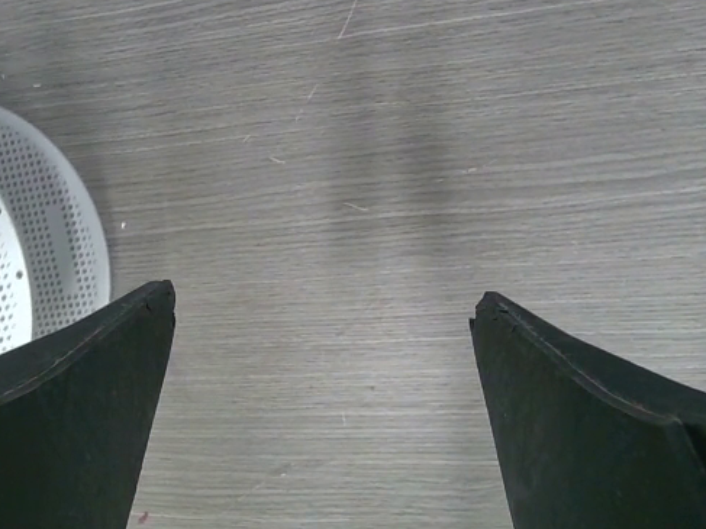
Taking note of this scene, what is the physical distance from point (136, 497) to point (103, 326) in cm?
27.5

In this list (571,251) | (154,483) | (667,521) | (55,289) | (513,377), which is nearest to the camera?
(667,521)

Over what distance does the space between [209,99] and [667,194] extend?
228 mm

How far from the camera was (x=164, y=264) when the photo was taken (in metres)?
0.31

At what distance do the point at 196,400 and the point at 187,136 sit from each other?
14.7 centimetres

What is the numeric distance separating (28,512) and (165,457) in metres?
0.27

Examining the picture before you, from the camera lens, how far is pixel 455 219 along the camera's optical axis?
282 millimetres

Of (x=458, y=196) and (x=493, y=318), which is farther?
(x=458, y=196)

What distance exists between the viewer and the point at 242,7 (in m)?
0.28

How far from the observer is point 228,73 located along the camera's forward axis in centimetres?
28.4

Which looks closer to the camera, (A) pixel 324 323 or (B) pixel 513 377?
(B) pixel 513 377

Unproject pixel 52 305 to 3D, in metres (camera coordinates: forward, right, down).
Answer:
(0.298, -0.161, 0.022)

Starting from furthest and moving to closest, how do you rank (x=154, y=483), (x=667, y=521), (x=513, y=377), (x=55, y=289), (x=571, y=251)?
1. (x=154, y=483)
2. (x=55, y=289)
3. (x=571, y=251)
4. (x=513, y=377)
5. (x=667, y=521)

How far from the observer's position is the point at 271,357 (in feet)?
1.02

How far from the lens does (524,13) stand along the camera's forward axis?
25.9 cm

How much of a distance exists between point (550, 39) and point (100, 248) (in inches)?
10.07

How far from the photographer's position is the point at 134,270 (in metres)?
0.31

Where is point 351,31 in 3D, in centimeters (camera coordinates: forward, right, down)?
(27.1, -0.1, -11.4)

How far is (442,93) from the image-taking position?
0.27m

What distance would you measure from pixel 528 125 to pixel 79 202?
23.8 centimetres

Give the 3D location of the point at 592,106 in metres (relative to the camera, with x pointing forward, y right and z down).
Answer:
(0.262, 0.111, -0.073)

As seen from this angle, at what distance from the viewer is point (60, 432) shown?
0.293 feet

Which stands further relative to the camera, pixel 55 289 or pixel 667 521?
pixel 55 289
